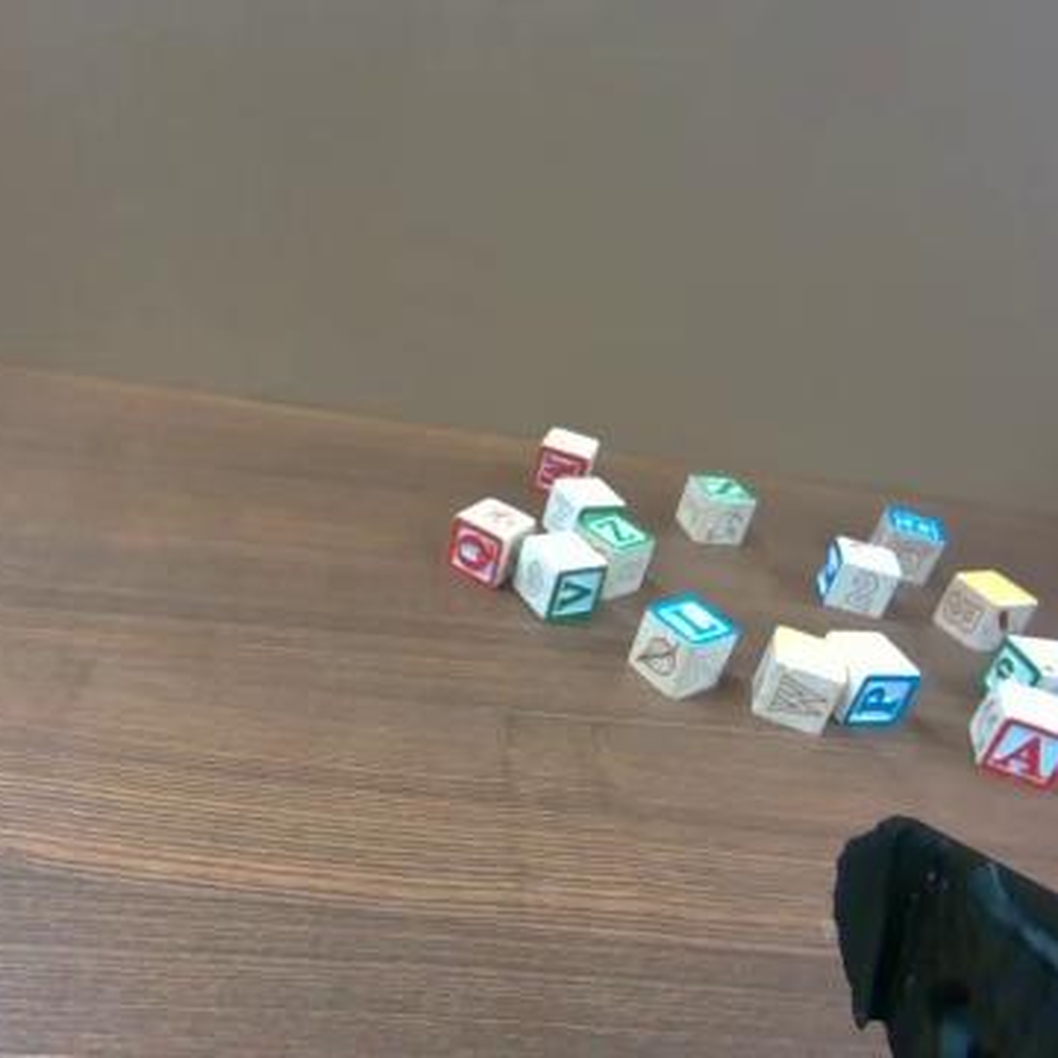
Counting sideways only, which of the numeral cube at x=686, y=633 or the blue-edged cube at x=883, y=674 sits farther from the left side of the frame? The blue-edged cube.
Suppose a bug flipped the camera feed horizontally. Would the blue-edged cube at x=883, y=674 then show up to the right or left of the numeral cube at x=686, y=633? Left.
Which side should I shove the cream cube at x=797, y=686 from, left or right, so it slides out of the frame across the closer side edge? Left.
